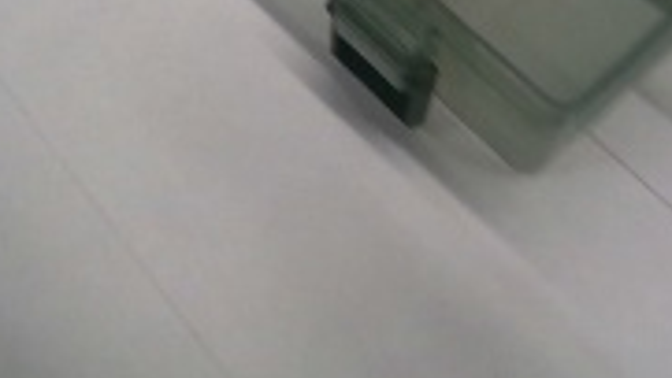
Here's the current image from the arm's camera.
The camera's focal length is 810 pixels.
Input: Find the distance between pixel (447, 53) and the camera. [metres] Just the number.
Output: 0.152
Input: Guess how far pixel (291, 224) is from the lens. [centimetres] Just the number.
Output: 17.7
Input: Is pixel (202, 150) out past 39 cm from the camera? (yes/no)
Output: no
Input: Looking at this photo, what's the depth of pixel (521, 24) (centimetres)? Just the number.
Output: 18.7
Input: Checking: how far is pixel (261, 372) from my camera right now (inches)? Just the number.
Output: 6.6
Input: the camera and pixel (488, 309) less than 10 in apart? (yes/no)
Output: yes
